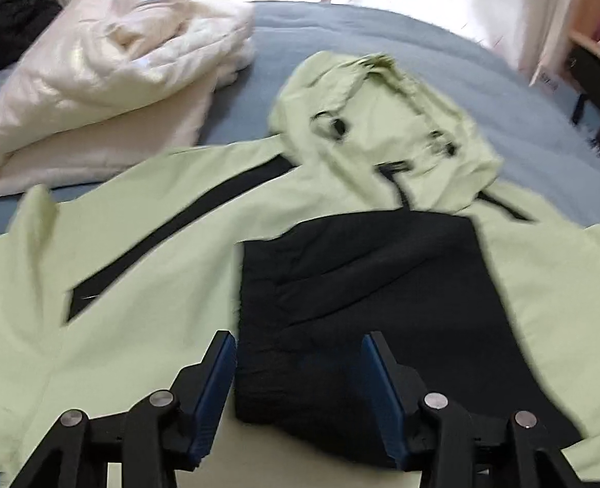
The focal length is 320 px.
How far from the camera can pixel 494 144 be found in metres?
0.347

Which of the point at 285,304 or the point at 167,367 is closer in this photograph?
the point at 167,367

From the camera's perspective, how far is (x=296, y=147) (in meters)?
0.254

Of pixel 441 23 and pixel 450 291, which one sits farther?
pixel 441 23

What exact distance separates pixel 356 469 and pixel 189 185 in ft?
0.715

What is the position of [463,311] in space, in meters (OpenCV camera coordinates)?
(0.107, 0.043, 0.186)

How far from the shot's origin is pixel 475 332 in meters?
0.178

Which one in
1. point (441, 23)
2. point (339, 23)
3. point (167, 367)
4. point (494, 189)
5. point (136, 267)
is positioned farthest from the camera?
point (441, 23)

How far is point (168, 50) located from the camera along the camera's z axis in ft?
0.652

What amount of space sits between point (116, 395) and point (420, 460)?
0.483 ft

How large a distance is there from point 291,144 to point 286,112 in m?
0.039

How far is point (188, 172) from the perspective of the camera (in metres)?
0.237

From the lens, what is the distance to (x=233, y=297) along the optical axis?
182mm

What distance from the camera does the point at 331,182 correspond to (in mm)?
244

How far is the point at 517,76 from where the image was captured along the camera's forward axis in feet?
2.020

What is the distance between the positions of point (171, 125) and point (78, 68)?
0.096 meters

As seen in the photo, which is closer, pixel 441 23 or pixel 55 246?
pixel 55 246

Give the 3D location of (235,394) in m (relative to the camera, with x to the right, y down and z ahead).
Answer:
(-0.032, 0.075, 0.143)

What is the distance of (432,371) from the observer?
16.3cm

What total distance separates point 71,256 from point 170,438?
0.586ft

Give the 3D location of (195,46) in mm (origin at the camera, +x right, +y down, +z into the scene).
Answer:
(-87, -168, 220)

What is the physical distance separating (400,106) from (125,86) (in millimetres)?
303

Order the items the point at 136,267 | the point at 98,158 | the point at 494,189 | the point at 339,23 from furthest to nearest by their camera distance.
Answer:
the point at 339,23 → the point at 494,189 → the point at 98,158 → the point at 136,267
